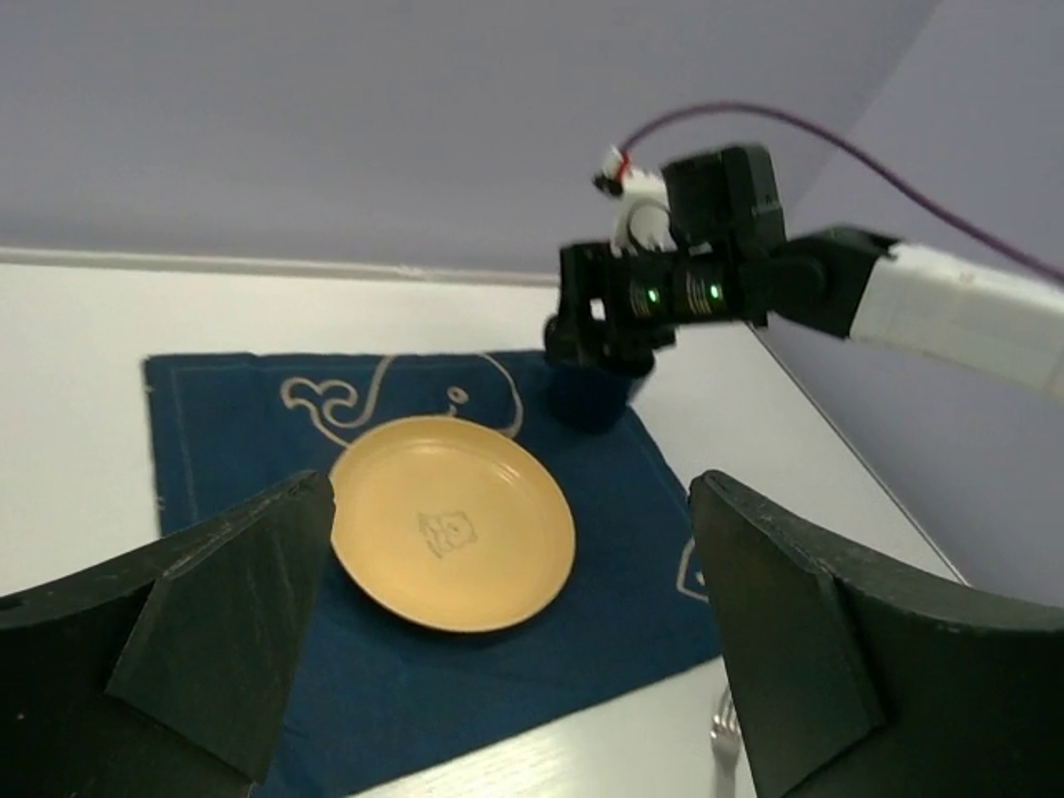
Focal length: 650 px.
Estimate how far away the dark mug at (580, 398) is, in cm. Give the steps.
Real size ≈ 9.2 cm
Edges: (547, 402), (636, 392)
Size in pixels = √((636 - 547)² + (402 - 392)²) = 90 px
Distance from the camera = focal length × real size / size in pixels = 650 × 9.2 / 90 = 66.4 cm
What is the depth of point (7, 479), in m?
0.42
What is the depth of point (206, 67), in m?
0.53
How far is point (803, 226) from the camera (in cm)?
94.1
